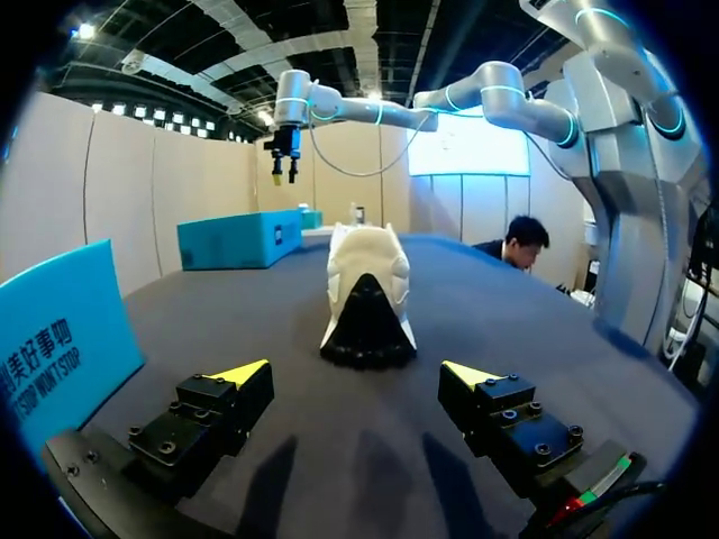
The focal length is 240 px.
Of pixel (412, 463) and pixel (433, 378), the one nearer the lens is pixel (412, 463).
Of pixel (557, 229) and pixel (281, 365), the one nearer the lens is pixel (281, 365).
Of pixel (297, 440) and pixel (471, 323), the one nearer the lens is pixel (297, 440).
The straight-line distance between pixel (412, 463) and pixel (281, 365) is 149 mm.
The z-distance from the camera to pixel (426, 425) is 137 mm.
